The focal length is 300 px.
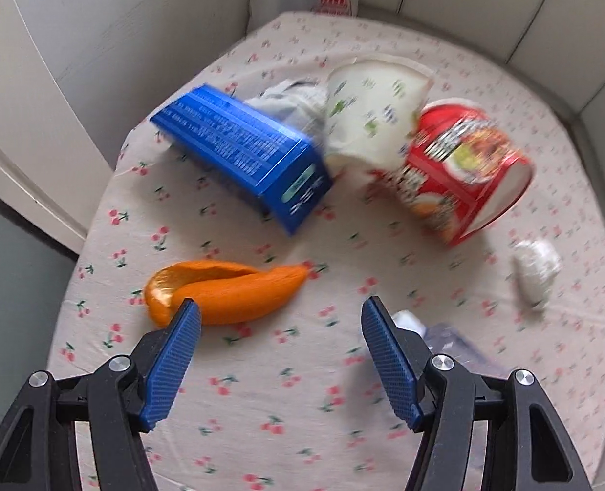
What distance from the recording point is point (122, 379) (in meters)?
0.06

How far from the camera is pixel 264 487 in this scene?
149 mm

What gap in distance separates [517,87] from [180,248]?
51.2 centimetres

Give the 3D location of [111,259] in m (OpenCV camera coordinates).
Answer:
(-0.137, 0.012, 0.186)

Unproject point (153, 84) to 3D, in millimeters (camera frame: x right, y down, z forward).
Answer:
(-230, -251, 379)

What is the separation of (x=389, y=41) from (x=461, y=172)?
260mm

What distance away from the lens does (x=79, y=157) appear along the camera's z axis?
0.17 metres

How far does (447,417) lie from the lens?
0.06 meters

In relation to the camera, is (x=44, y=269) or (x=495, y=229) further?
(x=495, y=229)

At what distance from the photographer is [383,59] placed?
17.6 centimetres

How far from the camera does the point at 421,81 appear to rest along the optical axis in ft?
0.56

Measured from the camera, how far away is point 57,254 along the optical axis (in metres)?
0.18

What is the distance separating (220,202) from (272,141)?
0.06m

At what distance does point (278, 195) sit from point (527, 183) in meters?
0.19

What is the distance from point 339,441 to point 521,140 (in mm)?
376

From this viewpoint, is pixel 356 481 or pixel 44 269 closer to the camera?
pixel 356 481

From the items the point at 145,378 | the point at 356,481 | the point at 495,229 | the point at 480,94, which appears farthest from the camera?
the point at 480,94

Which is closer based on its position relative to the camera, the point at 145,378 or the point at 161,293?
the point at 145,378

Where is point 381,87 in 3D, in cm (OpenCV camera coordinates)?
(5.4, -10.3, 17.4)

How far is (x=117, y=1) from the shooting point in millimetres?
220

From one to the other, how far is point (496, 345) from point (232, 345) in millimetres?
205

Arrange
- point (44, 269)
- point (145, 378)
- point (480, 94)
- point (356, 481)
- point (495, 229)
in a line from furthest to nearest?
point (480, 94), point (495, 229), point (44, 269), point (356, 481), point (145, 378)

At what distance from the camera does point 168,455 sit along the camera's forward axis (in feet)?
0.49
